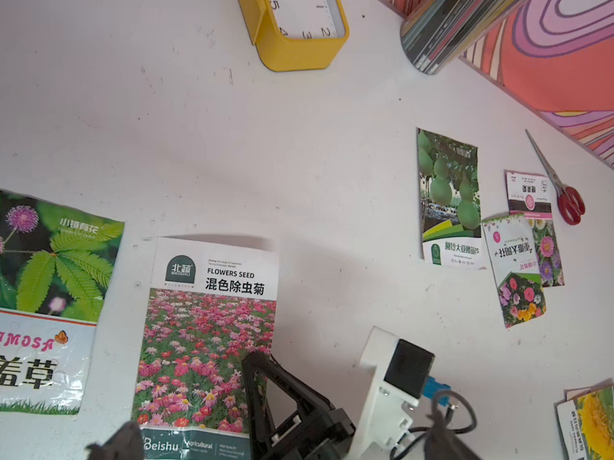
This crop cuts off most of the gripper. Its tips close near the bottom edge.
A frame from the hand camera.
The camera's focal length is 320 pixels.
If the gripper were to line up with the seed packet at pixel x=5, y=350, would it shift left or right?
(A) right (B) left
(B)
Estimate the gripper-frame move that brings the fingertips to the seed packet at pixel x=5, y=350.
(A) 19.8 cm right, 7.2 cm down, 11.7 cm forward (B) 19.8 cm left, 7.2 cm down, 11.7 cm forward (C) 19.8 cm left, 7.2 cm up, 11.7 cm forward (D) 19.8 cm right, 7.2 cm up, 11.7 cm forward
(B)
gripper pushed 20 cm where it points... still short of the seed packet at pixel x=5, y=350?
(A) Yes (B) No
(B)
